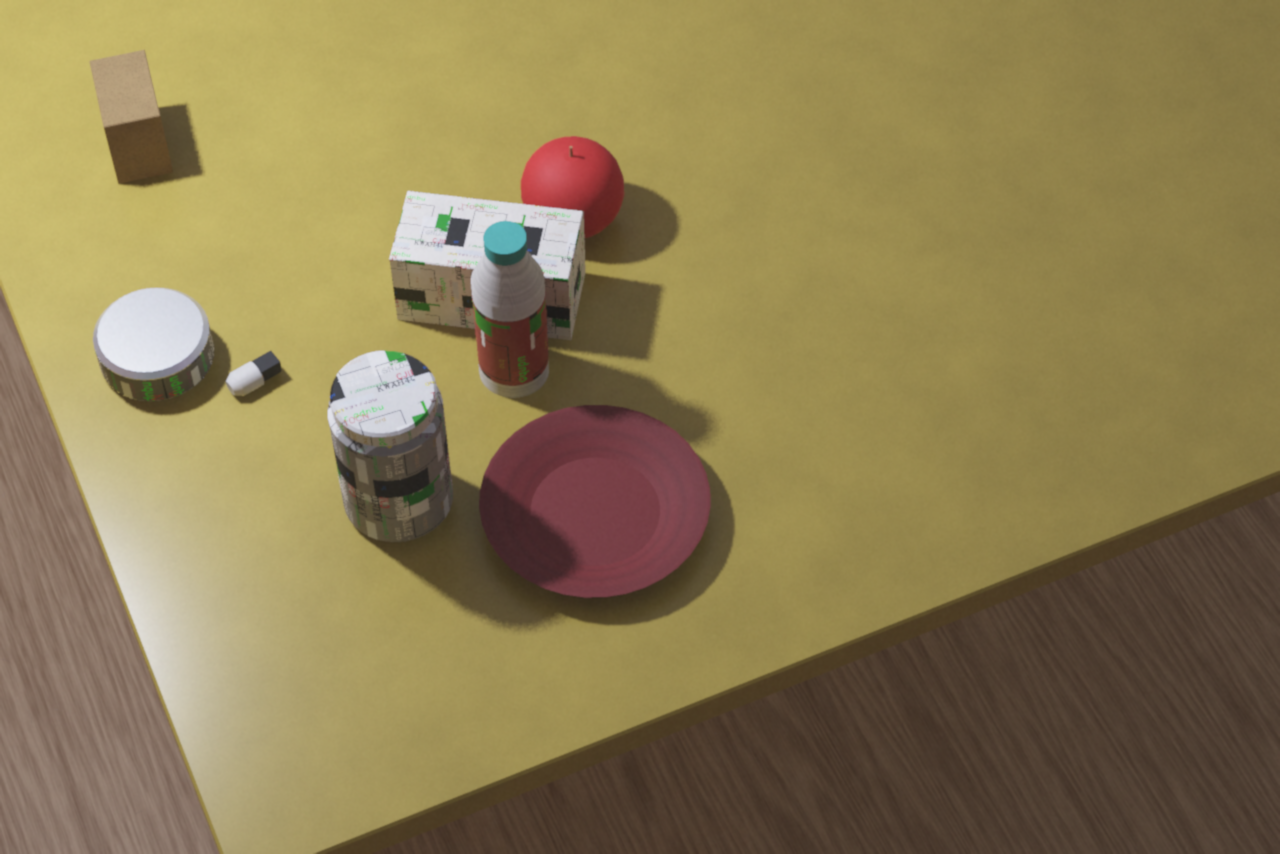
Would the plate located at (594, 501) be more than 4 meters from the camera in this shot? No
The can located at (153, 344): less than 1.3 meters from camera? No
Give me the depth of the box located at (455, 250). ~1.88 meters
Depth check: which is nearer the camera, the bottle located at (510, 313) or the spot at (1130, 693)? The bottle located at (510, 313)
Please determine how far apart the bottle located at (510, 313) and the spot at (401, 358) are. ~0.10 meters
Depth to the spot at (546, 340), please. ~1.87 meters
